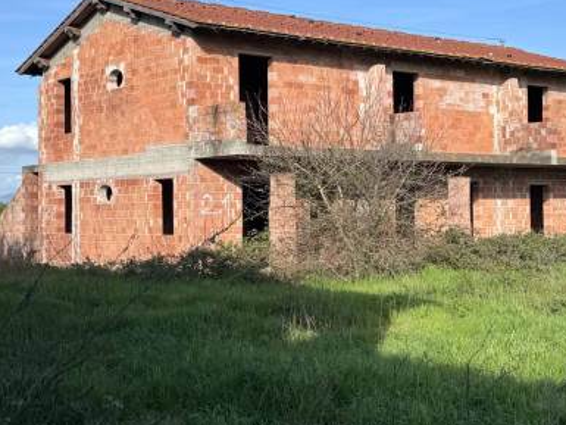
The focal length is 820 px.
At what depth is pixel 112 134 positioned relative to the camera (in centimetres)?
1990

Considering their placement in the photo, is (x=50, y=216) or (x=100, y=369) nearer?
(x=100, y=369)

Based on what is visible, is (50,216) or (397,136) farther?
(50,216)

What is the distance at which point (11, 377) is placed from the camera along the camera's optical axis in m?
6.76

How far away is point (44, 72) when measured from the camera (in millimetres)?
22404

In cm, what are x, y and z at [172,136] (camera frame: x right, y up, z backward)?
(-242, 169, -1803)

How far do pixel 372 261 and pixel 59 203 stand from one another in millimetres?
10011

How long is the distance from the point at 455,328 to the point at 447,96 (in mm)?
12510

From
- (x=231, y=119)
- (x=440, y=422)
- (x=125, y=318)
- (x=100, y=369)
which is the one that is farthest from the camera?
(x=231, y=119)

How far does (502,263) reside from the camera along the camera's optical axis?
16230 millimetres

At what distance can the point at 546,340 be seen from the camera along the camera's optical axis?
30.5ft

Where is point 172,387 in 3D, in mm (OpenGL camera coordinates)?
(-996, -1584, -7526)

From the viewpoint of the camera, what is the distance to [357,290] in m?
13.3

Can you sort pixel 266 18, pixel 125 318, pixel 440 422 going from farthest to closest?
pixel 266 18 > pixel 125 318 > pixel 440 422

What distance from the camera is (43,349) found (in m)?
7.93

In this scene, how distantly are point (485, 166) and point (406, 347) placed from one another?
1475cm

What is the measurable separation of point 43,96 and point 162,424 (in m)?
17.8

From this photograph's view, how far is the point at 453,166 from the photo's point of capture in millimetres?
22044

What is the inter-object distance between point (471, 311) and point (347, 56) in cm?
966

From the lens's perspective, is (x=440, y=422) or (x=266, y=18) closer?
(x=440, y=422)

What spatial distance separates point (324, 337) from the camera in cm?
954

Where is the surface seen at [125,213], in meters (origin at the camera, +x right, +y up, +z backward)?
(-3.71, -0.03, -19.48)

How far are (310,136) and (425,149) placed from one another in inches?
105
